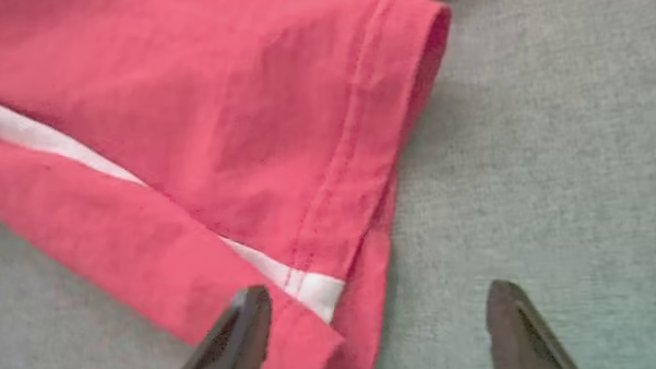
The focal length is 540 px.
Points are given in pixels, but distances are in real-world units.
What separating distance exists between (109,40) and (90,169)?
0.046 m

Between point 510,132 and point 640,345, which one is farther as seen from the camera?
point 510,132

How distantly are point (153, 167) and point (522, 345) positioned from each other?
0.140 m

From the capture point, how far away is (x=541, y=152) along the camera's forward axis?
0.152 metres

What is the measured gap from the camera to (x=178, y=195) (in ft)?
0.586

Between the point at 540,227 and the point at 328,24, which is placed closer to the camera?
the point at 540,227

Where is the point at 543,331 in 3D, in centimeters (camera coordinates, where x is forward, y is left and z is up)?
(8.6, -3.6, -2.5)

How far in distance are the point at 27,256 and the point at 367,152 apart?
0.156 m

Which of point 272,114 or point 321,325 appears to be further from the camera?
point 272,114

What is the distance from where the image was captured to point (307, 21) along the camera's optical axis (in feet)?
0.547

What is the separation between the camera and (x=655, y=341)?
11.7 cm

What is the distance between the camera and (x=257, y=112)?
0.170 m

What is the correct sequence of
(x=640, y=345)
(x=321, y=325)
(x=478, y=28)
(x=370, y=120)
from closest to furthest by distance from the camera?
1. (x=640, y=345)
2. (x=321, y=325)
3. (x=370, y=120)
4. (x=478, y=28)

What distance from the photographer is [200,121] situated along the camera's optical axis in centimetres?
17.7

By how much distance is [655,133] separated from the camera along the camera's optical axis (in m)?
0.141

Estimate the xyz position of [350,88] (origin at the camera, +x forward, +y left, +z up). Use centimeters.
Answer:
(16.2, -0.7, 2.8)

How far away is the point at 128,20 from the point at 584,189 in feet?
0.525

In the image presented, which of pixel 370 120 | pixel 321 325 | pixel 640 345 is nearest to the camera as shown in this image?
pixel 640 345

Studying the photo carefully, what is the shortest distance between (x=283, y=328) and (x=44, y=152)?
11.6 centimetres

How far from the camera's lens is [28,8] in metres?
0.214

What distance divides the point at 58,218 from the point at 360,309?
107 mm

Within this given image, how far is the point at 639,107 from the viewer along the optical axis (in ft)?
0.480

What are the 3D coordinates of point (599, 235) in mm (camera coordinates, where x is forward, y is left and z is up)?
(134, -71, -13)
